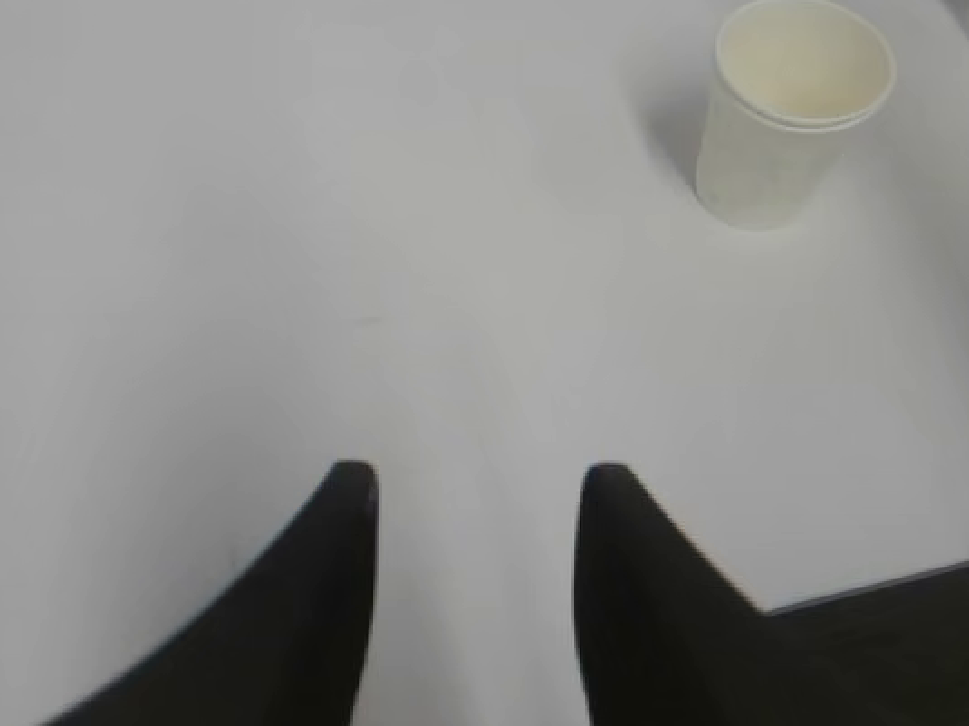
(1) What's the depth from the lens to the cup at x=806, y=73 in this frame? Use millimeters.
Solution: around 392 millimeters
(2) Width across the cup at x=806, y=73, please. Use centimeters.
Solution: around 6.1 centimeters
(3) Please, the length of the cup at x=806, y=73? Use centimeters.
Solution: around 9.7 centimeters
